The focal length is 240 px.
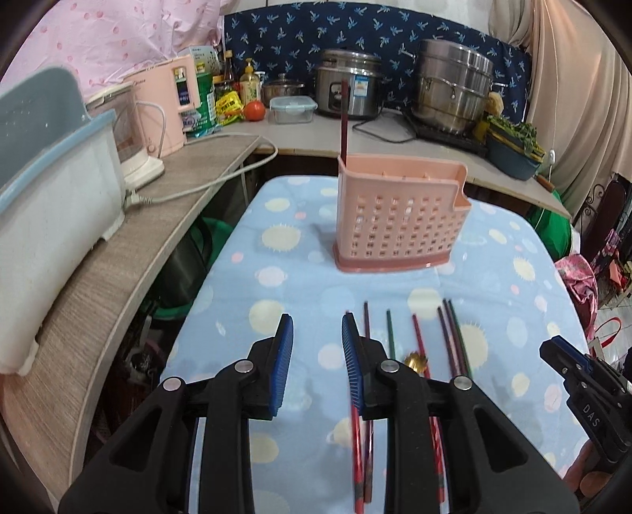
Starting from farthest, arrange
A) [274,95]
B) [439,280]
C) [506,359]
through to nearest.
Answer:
[274,95] > [439,280] > [506,359]

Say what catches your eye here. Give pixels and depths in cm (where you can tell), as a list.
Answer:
- kettle (166,107)
- blue dotted cloth (300,285): 31.9 cm
- vegetable basin (510,154): 53.7 cm
- rice cooker (353,89): 66.2 cm
- pink perforated utensil holder (401,216): 27.0 cm
- steel steamer (454,95): 53.1 cm

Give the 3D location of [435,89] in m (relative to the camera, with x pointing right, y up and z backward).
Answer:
(0.369, 0.521, -0.559)

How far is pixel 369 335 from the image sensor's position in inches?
10.49

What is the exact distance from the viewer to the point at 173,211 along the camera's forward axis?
0.32 m

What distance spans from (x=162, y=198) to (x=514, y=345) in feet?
1.89

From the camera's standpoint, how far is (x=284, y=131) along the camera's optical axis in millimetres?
649

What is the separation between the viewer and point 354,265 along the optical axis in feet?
1.09

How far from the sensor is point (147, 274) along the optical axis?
23.8 centimetres

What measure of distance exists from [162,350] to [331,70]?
0.92m

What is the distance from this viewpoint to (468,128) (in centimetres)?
62.3

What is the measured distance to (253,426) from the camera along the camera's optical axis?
0.632 feet

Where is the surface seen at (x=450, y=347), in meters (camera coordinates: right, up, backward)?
(0.163, -0.112, -0.251)

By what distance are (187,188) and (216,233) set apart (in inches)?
11.56

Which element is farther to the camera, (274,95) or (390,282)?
(274,95)

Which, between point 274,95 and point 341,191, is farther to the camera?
point 274,95

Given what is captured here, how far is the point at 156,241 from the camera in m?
0.27

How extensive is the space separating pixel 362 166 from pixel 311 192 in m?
0.21
